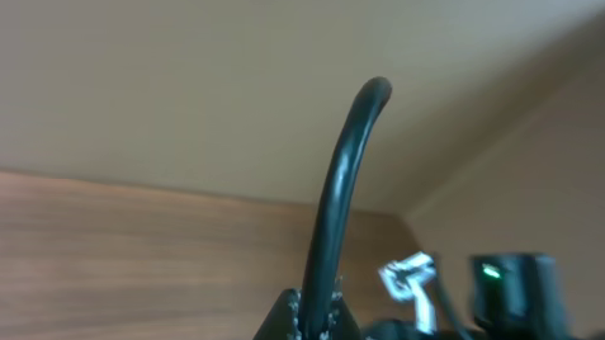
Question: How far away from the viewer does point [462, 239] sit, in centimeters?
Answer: 101.2 centimeters

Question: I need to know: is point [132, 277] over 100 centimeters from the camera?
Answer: no

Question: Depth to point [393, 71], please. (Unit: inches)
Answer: 27.4 inches

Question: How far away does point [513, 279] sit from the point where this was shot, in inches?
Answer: 14.1 inches

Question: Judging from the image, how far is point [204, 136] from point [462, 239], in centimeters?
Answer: 69.3 centimeters

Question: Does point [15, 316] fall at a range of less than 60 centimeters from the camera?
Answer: yes

